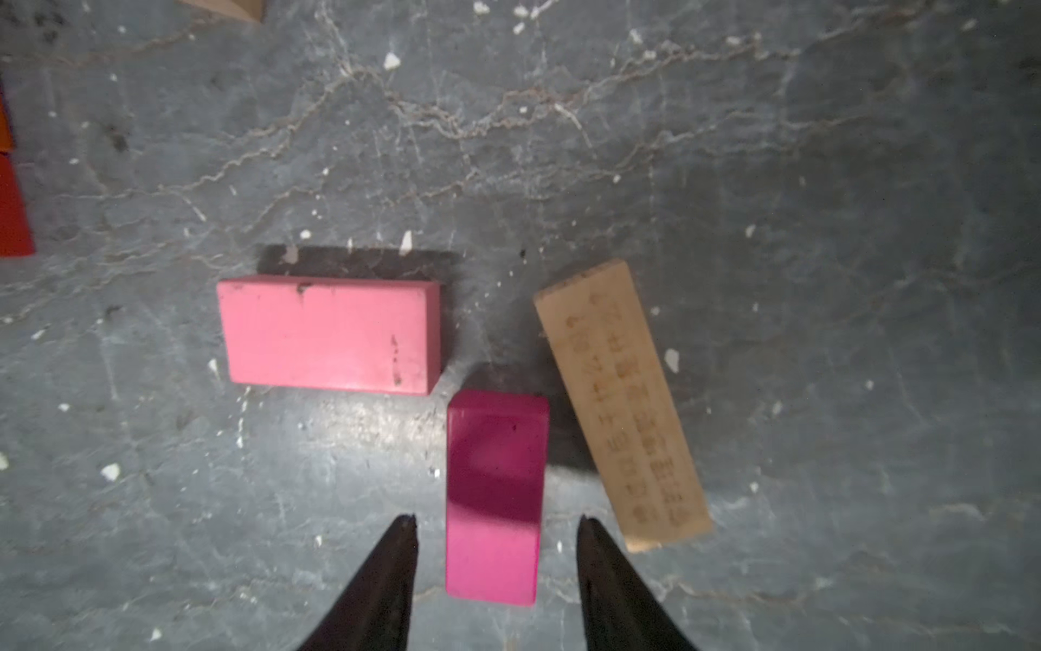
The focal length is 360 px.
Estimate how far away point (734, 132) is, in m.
0.09
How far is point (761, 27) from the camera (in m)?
0.09
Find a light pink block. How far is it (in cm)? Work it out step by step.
Position in the image: (320, 333)
Edges: (326, 388), (330, 279)
Size in the image = √((330 − 326)² + (388 − 279)²) = 109 px
Real size ≈ 2.9 cm
Distance = focal length × real size ÷ size in the image = 360 × 2.9 ÷ 109 = 9.6 cm
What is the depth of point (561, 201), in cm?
10.2
